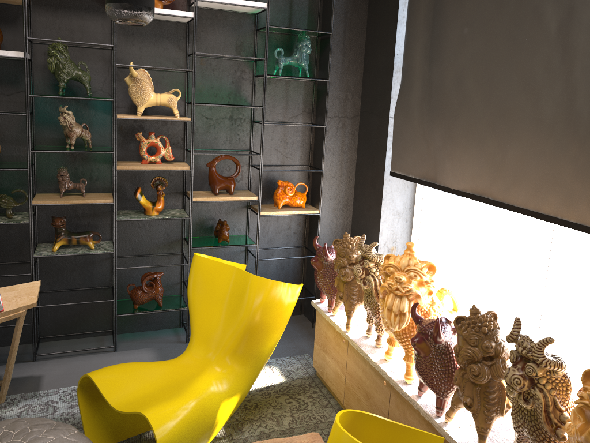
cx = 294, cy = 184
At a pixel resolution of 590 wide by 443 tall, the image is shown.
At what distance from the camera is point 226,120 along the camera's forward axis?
3.81m

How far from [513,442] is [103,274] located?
2.82 meters

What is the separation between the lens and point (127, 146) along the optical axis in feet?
11.8

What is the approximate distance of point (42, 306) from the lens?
10.9 ft

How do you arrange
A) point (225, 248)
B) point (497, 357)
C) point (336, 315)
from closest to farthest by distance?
point (497, 357) < point (336, 315) < point (225, 248)

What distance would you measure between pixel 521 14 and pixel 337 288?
171cm

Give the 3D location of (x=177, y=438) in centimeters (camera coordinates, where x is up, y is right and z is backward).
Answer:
(-110, -51, -221)

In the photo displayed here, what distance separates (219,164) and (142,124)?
63cm

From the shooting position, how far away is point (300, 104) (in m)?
4.00

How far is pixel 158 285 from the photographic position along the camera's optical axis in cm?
364

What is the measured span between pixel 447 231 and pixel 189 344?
8.58 feet

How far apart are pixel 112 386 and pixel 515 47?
2.55m

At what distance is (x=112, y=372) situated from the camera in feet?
8.20

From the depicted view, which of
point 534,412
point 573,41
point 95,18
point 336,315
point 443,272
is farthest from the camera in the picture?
point 443,272

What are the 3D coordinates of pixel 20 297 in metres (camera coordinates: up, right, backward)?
(-0.65, -1.57, -2.91)

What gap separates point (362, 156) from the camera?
156 inches

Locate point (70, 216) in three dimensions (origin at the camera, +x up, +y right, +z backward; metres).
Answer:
(-0.22, -1.56, -3.53)

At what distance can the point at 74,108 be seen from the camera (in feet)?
11.2

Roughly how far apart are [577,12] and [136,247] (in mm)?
3073

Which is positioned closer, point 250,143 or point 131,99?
point 131,99

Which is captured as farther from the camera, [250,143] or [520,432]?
[250,143]

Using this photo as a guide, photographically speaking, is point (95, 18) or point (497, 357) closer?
point (497, 357)

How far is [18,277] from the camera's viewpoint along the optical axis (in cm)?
348
